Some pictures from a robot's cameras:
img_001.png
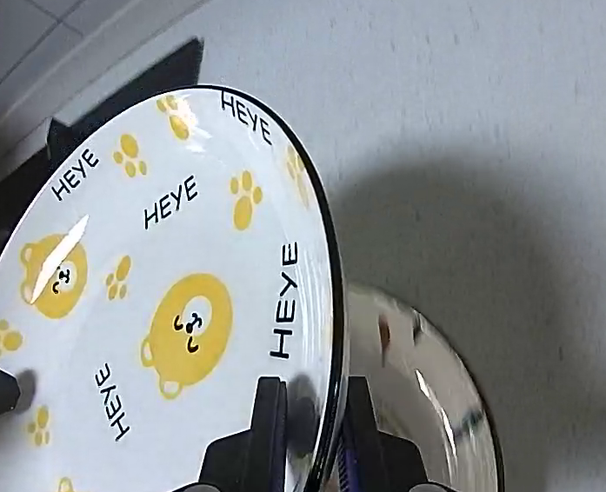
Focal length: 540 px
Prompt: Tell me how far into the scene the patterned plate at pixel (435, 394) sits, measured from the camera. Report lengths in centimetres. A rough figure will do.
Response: 22

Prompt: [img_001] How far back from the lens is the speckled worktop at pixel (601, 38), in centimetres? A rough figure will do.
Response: 23

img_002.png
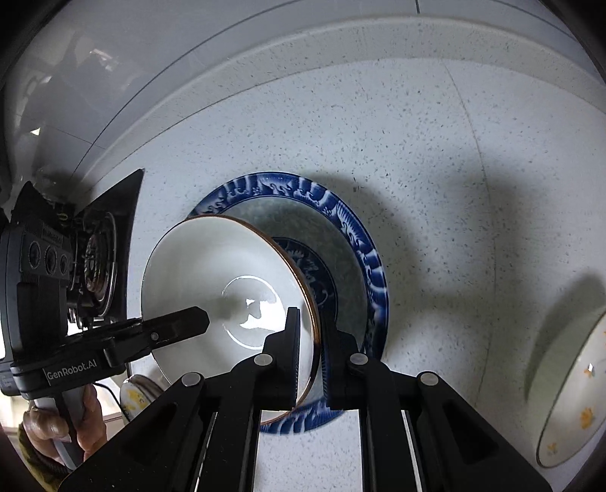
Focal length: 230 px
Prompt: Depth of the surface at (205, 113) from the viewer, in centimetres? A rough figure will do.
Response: 26

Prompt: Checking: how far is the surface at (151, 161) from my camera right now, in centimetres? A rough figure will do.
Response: 31

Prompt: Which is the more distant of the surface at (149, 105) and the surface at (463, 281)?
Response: surface at (149, 105)

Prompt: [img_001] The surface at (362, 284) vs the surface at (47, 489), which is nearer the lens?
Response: surface at (47, 489)

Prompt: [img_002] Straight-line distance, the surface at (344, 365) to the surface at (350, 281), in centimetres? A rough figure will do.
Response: 8

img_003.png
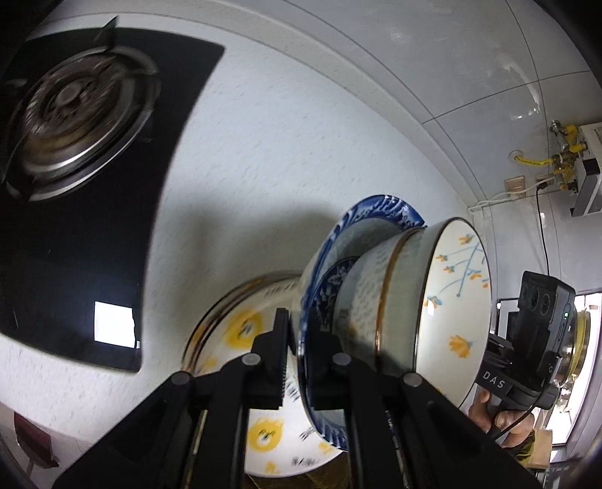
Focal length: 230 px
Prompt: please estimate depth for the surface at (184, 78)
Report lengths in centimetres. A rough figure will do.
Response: 18

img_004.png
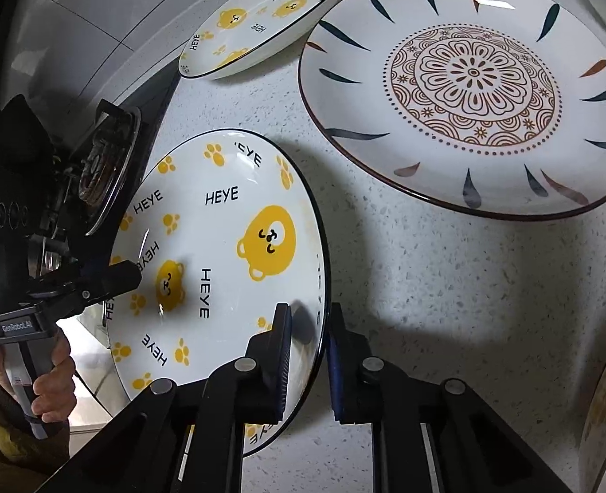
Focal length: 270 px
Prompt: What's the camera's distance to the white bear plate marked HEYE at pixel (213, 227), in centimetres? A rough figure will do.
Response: 17

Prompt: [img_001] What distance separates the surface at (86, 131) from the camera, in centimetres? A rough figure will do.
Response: 54

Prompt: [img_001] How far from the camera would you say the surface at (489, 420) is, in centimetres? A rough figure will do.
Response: 20

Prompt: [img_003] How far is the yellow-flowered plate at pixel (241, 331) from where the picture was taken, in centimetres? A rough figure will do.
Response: 18

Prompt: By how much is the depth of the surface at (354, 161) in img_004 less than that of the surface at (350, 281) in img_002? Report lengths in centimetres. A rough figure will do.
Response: 6

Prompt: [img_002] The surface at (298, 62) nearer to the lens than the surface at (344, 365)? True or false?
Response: false

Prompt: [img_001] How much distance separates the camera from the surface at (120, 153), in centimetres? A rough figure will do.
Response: 20

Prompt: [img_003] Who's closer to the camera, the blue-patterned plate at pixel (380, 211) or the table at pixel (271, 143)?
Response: blue-patterned plate

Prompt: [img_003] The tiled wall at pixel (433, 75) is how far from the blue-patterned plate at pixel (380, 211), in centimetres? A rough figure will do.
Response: 38

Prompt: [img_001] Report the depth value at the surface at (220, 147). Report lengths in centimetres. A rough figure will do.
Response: 18

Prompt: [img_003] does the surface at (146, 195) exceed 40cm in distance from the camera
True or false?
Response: false

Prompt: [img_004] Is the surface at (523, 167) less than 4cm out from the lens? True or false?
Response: false

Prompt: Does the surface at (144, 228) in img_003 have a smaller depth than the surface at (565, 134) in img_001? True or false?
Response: true

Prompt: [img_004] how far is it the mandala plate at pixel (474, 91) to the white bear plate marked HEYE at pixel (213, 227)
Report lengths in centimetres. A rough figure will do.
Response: 18

